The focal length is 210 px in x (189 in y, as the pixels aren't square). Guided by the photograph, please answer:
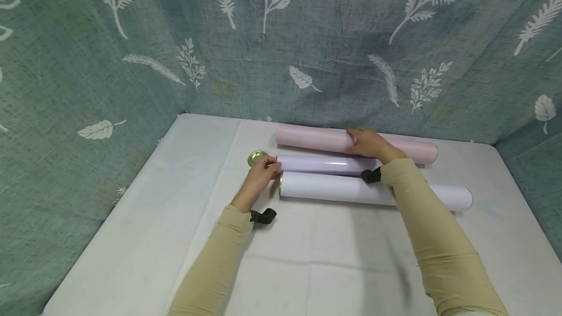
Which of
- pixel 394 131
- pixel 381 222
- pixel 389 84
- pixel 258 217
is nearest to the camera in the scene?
pixel 258 217

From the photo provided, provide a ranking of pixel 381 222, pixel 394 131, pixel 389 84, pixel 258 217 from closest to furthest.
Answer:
pixel 258 217 → pixel 381 222 → pixel 389 84 → pixel 394 131

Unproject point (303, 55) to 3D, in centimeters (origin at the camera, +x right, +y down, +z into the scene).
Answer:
(3.0, -27.8, 52.3)

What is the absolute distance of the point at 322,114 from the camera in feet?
2.132

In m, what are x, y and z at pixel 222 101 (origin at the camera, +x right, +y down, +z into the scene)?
(-0.213, -0.192, 0.659)

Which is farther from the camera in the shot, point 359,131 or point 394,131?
point 394,131

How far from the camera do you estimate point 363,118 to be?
0.636 m

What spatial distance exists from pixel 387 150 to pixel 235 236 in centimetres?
35.6

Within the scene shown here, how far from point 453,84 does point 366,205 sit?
40.1cm

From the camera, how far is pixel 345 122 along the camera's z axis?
0.651 metres

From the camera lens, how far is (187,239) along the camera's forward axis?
18.30 inches

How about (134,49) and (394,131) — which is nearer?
(134,49)

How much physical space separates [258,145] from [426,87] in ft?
1.584

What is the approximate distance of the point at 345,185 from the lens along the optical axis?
481 millimetres

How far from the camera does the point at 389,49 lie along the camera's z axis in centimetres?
49.5

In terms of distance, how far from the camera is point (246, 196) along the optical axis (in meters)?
0.436

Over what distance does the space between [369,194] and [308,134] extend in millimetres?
235

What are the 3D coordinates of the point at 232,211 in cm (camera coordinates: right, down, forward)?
(-11.8, 12.0, 42.2)

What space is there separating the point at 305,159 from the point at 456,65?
0.434 metres

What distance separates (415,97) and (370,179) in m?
0.305

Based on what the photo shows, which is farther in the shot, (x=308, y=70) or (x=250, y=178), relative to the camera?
(x=308, y=70)

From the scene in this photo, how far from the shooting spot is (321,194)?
0.490m

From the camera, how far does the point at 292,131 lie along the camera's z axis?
0.594 metres
